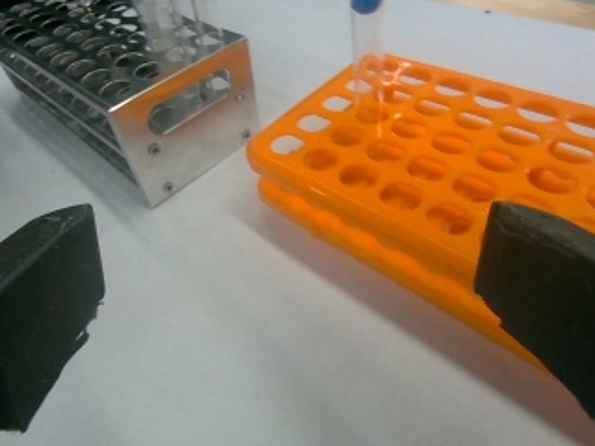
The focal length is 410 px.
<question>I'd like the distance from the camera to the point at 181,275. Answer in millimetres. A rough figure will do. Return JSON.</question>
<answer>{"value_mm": 222}</answer>
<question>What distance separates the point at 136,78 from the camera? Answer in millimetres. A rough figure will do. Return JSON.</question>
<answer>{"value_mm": 223}</answer>
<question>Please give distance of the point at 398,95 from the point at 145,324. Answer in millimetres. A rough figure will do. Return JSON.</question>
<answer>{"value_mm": 188}</answer>
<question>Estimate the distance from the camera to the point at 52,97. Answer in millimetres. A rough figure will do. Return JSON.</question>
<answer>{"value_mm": 275}</answer>
